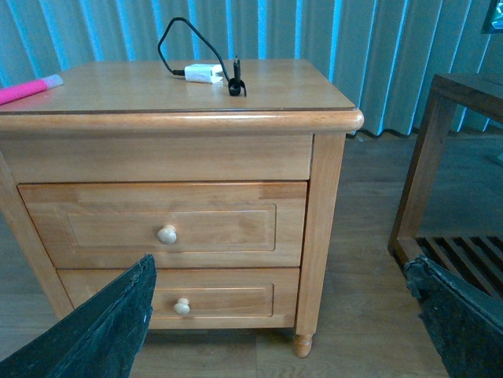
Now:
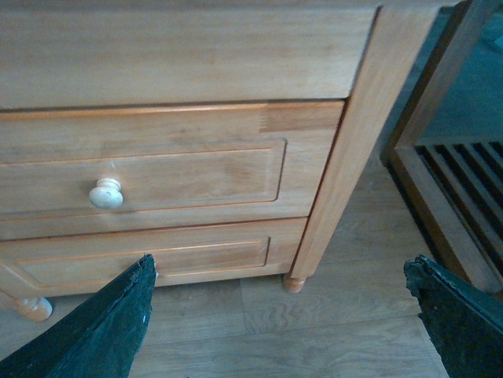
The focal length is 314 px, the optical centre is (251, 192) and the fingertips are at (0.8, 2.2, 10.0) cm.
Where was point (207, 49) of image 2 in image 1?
[230, 153]
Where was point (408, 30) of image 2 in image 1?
[332, 144]
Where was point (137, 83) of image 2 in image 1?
[195, 169]
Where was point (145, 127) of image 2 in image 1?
[195, 194]
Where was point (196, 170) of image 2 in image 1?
[221, 223]
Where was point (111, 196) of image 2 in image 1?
[170, 234]
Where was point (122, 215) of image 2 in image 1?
[172, 254]
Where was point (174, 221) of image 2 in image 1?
[205, 262]
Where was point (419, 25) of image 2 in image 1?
[337, 142]
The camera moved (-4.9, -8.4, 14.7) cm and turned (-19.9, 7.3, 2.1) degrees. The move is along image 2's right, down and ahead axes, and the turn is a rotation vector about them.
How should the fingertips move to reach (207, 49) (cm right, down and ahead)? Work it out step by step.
Same point in image 1: (230, 153)
Lens distortion: small
With the camera's turn undone = (230, 153) rotated by (19.9, -7.3, -2.1) degrees = (180, 32)
Shift in x = 180 - 207 = -27 px
Pixels from centre = 180 - 251 = -71 px
Depth = (focal length * move right - pixels from centre * move ahead) / shift = (314 * (-4.9) - (-71) * 14.7) / (-27) = (-1538.6 - (-1043.7)) / (-27) = -494.9 / (-27) = 18.3 cm
Right of the camera = (x - centre x) * depth / focal length = (207 - 251) * 18.3 / 314 = -2.6 cm
Down from the camera = (y - centre y) * depth / focal length = (49 - 192) * 18.3 / 314 = -8.3 cm
Offset = (right, down, depth) - fingertips = (-2.6, -8.3, 18.3) - (0.8, 2.2, 10.0) = (-3.4, -10.5, 8.3) cm
Would closing now pinch that exact spot? no
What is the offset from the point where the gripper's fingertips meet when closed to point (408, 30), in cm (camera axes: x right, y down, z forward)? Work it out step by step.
Same point in image 1: (332, 144)
Lens distortion: small
With the camera's turn undone = (332, 144) rotated by (19.9, -7.3, -2.1) degrees = (293, 21)
Shift in x = 293 - 408 = -115 px
Pixels from centre = 293 - 251 = 42 px
Depth = (focal length * move right - pixels from centre * move ahead) / shift = (314 * (-4.9) - 42 * 14.7) / (-115) = (-1538.6 - 617.4) / (-115) = -2156 / (-115) = 18.7 cm
Right of the camera ~ 9.4 cm
Down from the camera ~ -9.8 cm
Offset = (right, down, depth) - fingertips = (9.4, -9.8, 18.7) - (0.8, 2.2, 10.0) = (8.6, -12.0, 8.7) cm
Would closing now pinch that exact spot? no
